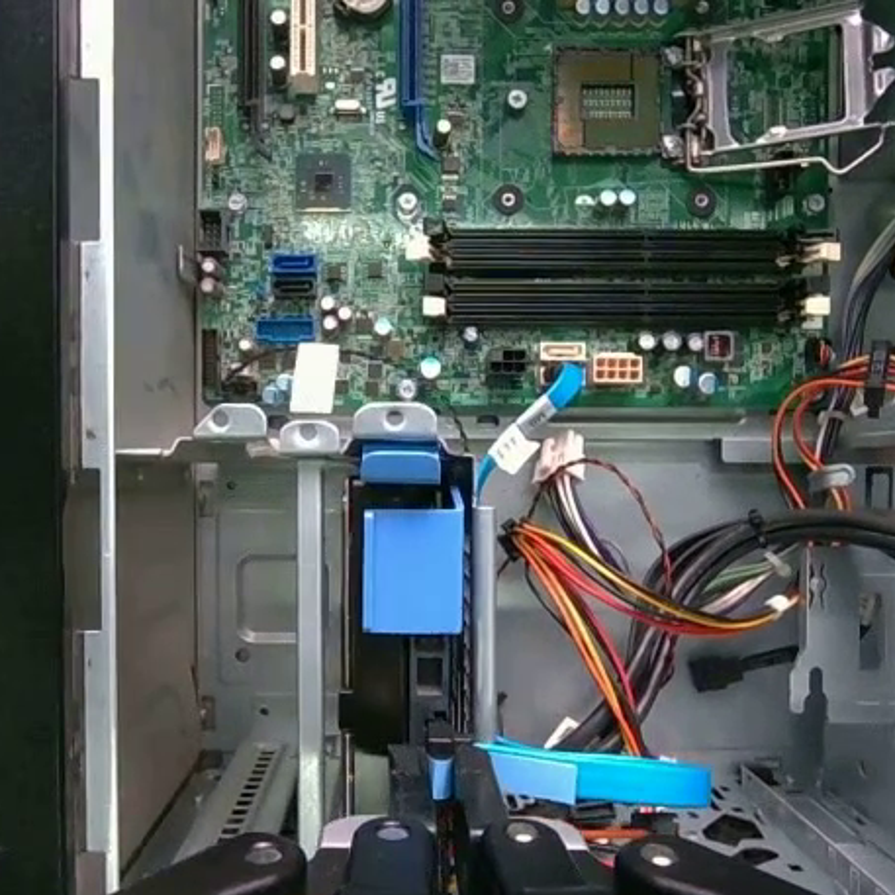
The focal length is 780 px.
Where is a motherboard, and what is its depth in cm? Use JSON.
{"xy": [453, 194], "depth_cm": 29.7}
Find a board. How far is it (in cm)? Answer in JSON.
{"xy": [492, 63], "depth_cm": 29.7}
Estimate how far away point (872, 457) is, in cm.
26.8
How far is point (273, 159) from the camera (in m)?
0.297
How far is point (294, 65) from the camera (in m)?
0.283
